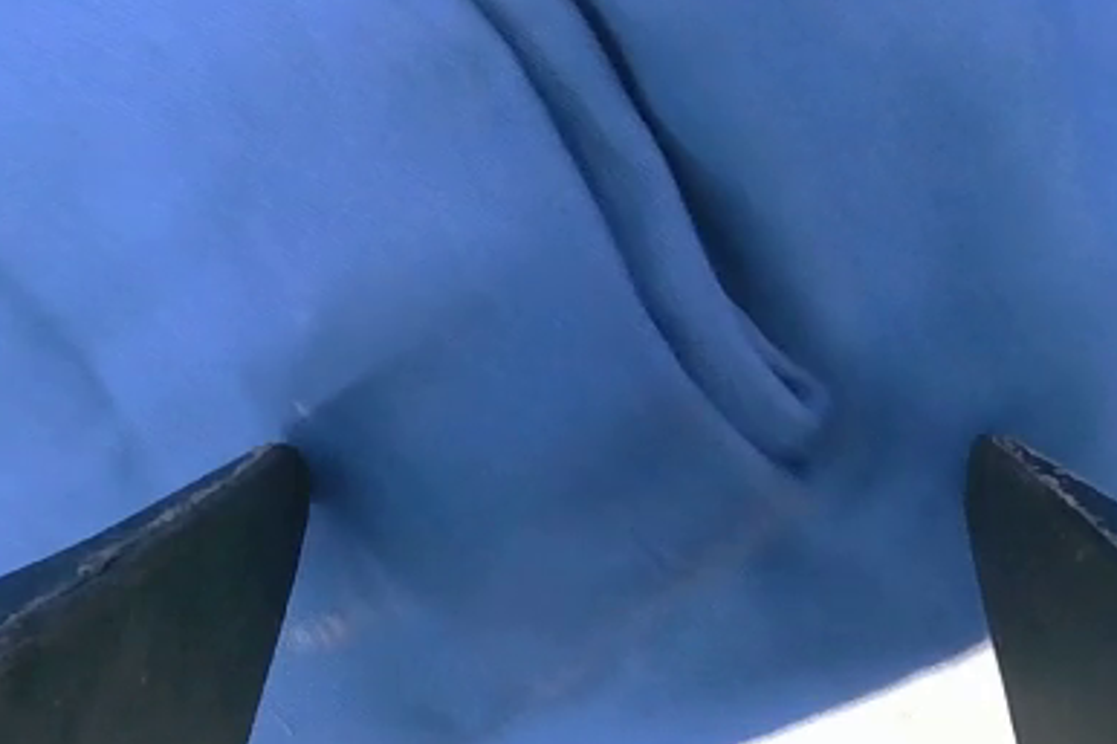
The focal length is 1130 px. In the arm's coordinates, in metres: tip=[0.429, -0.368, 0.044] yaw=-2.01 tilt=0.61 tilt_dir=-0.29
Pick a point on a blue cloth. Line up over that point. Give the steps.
Blue cloth: at (626, 56)
Going straight down, the gripper lands at: (645, 430)
Gap right in the picture ≈ -0.003 m
Gap up in the picture ≈ 0.052 m
Picture right, in the arm's axes = (cos(yaw), sin(yaw)) = (cos(-2.01), sin(-2.01)) = (-0.425, -0.905)
Picture up, in the arm's axes = (-sin(yaw), cos(yaw)) = (0.905, -0.425)
Move = gap right × picture right + gap up × picture up = -0.003 × (-0.425, -0.905) + 0.052 × (0.905, -0.425) = (0.048, -0.019) m
Target = tip + move = (0.429, -0.368) + (0.048, -0.019) = (0.477, -0.387) m
Distance to move = √(0.048² + (-0.019)²) = 0.052 m
Lined up already (within 0.02 m)? 0.052 ≥ 0.02, so no
